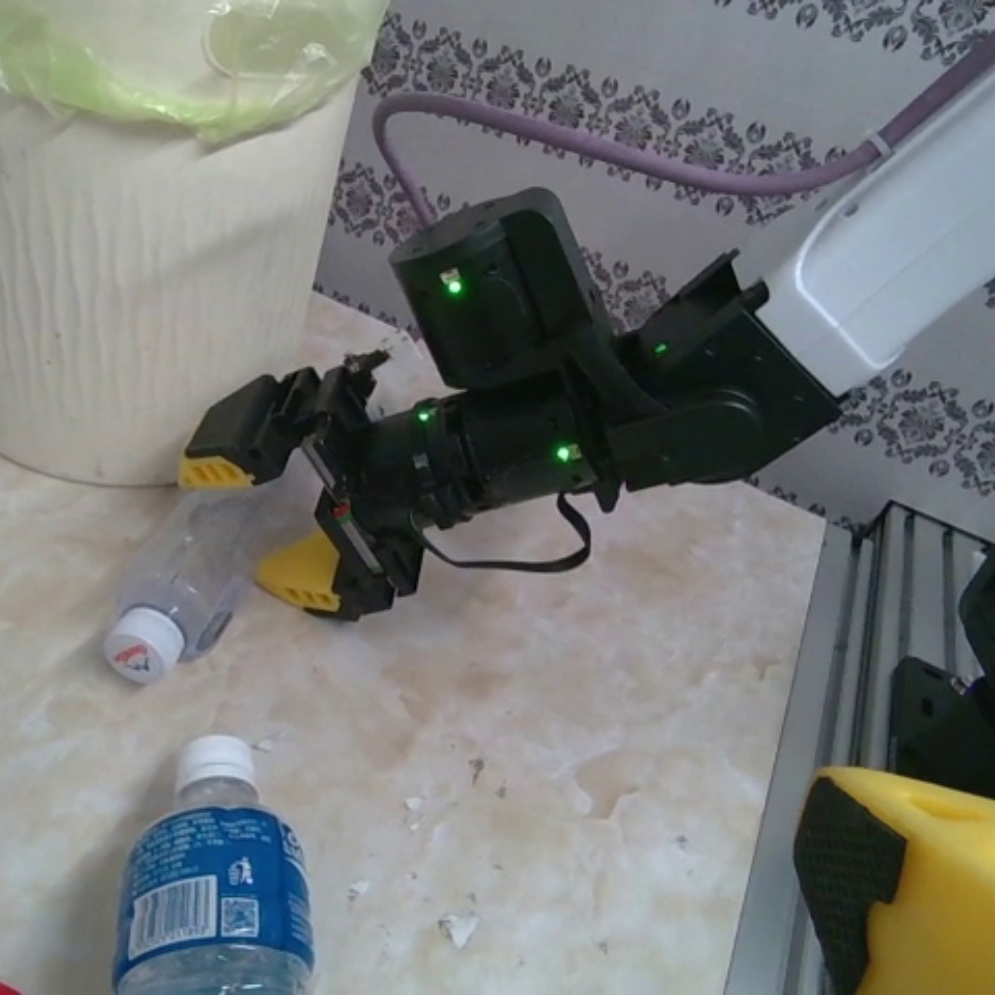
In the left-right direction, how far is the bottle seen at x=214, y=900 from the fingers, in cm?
Left 5.5 cm.

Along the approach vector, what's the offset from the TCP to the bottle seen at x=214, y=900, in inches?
Approx. 4.1 in.

